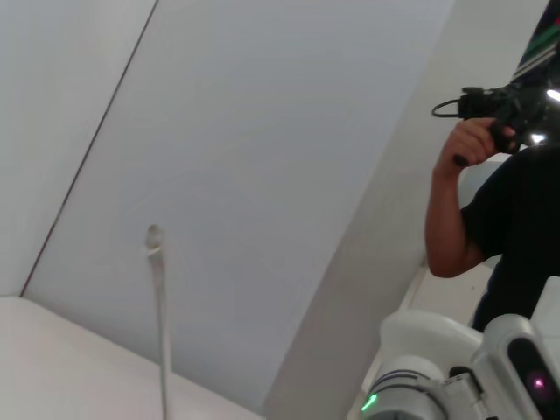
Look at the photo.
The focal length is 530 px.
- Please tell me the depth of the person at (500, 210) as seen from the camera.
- roughly 93.6 cm
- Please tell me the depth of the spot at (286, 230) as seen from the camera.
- roughly 76.2 cm
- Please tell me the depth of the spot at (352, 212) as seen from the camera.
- roughly 77.2 cm
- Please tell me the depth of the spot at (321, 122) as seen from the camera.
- roughly 75.7 cm
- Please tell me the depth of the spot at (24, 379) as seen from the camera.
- roughly 55.8 cm
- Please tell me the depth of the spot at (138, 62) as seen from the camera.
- roughly 73.8 cm
